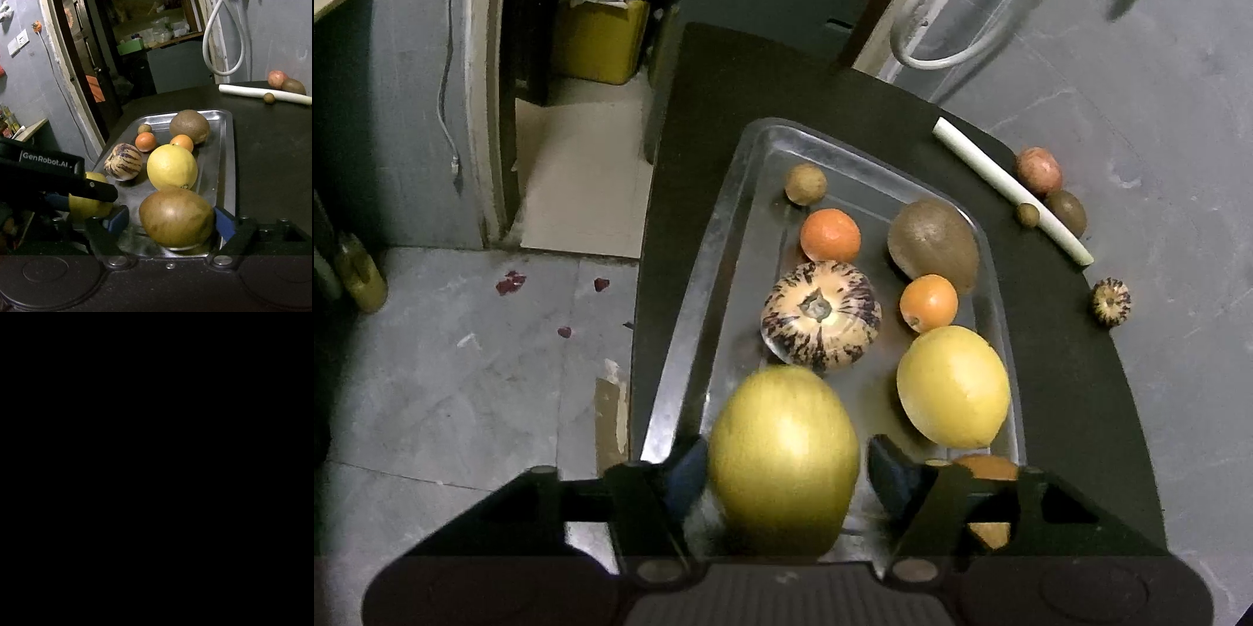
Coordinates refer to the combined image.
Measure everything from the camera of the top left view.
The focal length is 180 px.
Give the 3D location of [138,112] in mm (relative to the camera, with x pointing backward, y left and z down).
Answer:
(-469, 47, -116)

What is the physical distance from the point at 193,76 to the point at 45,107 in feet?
3.074

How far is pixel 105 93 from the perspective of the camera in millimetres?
1495

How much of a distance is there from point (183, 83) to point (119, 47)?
1058 millimetres

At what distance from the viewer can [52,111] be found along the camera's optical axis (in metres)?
0.877

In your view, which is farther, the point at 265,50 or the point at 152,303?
the point at 265,50

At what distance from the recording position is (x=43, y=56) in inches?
27.37

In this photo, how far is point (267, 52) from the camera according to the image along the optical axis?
1.437 ft

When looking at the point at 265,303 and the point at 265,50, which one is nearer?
the point at 265,303

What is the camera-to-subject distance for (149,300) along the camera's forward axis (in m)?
0.036

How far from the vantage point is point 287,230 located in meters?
0.070

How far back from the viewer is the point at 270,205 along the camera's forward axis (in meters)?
0.157

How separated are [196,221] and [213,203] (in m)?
0.081

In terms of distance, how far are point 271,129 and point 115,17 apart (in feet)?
6.789

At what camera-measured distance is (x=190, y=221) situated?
0.363 feet

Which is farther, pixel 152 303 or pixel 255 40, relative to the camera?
pixel 255 40

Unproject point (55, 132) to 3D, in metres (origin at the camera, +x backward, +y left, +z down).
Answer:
(-0.958, 0.607, -0.144)
